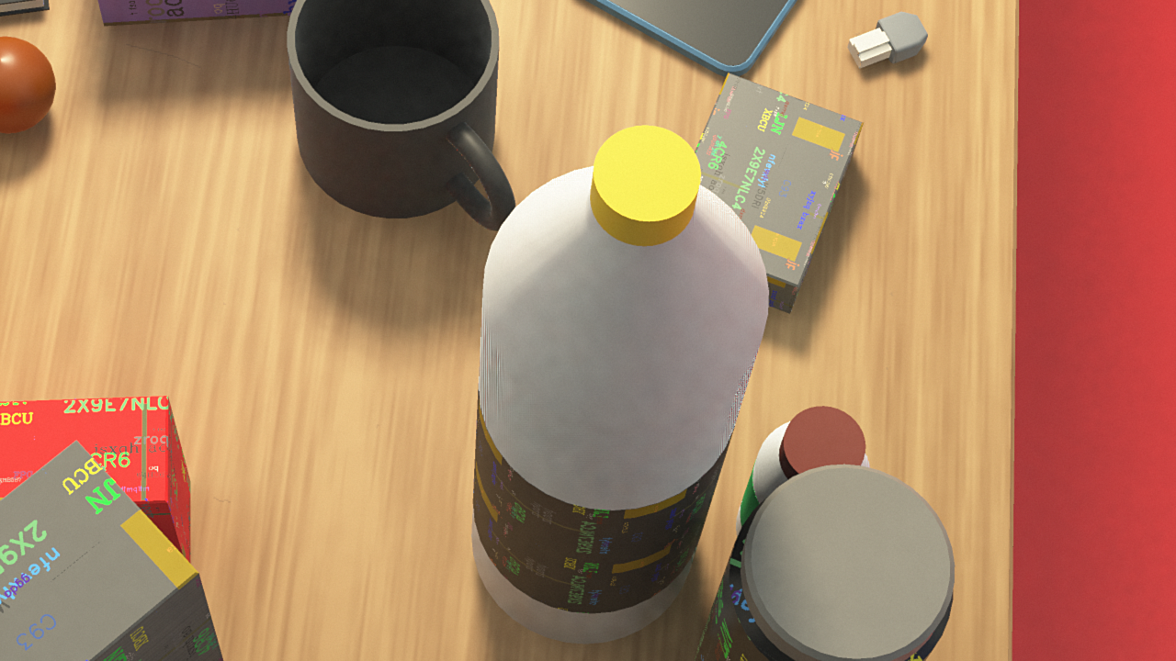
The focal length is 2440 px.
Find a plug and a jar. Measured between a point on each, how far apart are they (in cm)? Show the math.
Plug: at (889, 40), depth ≈ 104.8 cm
Jar: at (834, 574), depth ≈ 80.4 cm
Difference across the image ≈ 21.0 cm
Depth difference = 104.8 - 80.4 = 24.4 cm
Total distance = √(difference across the image² + depth difference²) = √(21.0² + 24.4²) = 32.2 cm
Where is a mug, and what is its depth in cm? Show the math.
Location: (400, 85)
Opposite edges: (295, 115), (495, 115)
Span in the image = 495 - 295 = 200 px
Real span ≈ 8.0 cm
Distance = focal length × real span / span in the image = 2440 × 8.0 / 200 = 97.6 cm
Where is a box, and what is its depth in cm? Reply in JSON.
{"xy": [776, 173], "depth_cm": 100.0}
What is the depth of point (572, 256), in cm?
70.4
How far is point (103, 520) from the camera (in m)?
0.788
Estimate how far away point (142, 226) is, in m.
1.004
